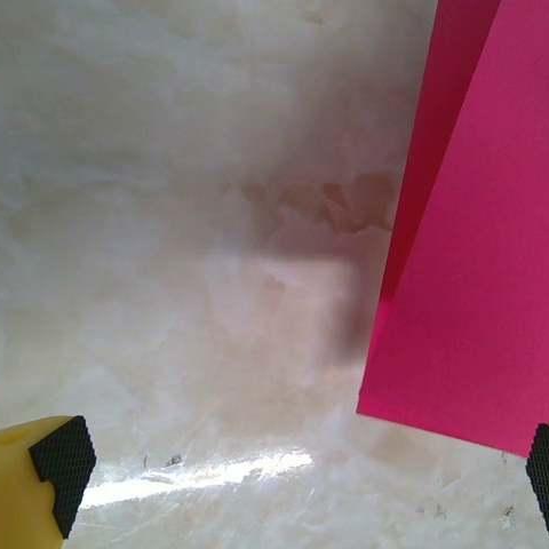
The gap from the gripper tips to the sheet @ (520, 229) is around 8.8 cm.
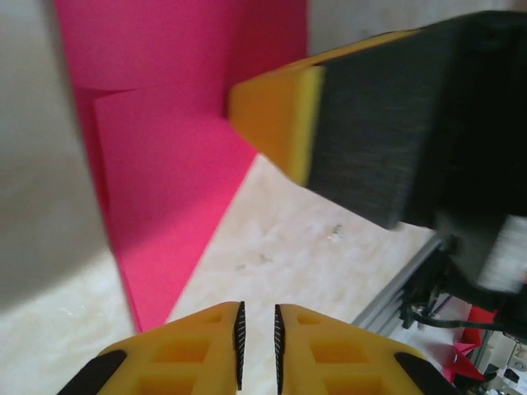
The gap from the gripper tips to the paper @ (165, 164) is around 5.9 cm.
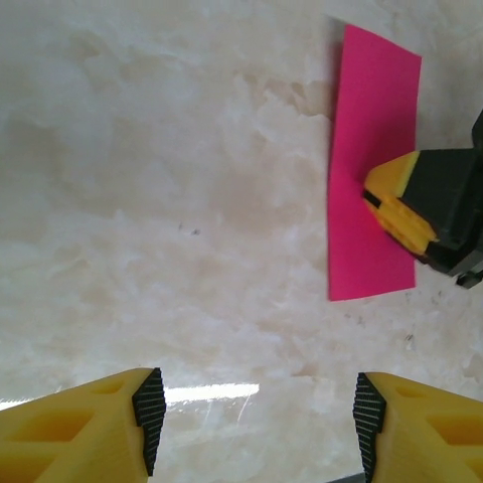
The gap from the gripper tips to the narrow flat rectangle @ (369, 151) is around 24.6 cm.
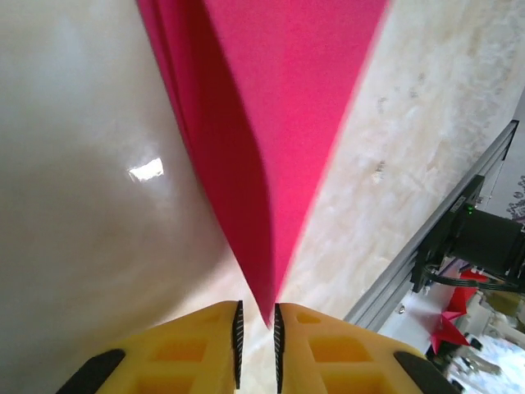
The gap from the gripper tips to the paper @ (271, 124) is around 5.5 cm.
